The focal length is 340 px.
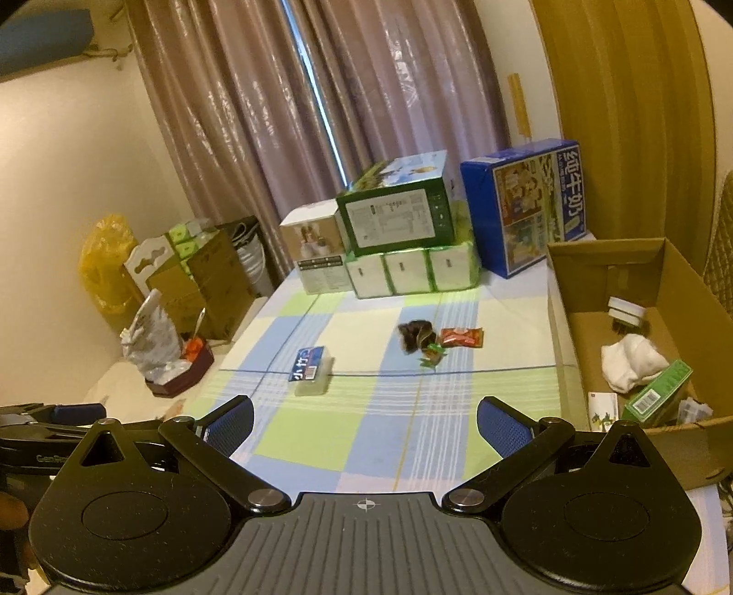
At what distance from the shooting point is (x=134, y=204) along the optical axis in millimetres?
1607

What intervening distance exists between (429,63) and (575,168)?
1033 mm

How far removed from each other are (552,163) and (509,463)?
684 millimetres

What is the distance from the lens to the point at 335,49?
122.1 centimetres

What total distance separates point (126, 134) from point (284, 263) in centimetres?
132.7

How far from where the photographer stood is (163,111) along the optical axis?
4.942 feet

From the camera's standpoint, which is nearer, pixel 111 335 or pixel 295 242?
pixel 295 242

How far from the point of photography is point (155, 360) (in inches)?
45.35

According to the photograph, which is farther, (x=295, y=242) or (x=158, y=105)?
(x=158, y=105)

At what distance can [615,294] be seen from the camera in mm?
445

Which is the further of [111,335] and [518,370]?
[111,335]

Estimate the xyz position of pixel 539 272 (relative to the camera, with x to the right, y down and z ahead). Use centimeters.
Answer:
(34.6, -8.8, 61.9)

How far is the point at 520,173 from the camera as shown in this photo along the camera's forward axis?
541 millimetres

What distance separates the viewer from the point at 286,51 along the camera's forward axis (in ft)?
4.093

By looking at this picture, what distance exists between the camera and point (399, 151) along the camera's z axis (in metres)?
1.485

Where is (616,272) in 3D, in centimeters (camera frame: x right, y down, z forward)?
(38.7, -6.8, 42.3)

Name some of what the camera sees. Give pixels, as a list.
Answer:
- open brown cardboard box (573, 339)

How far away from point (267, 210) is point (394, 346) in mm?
1434
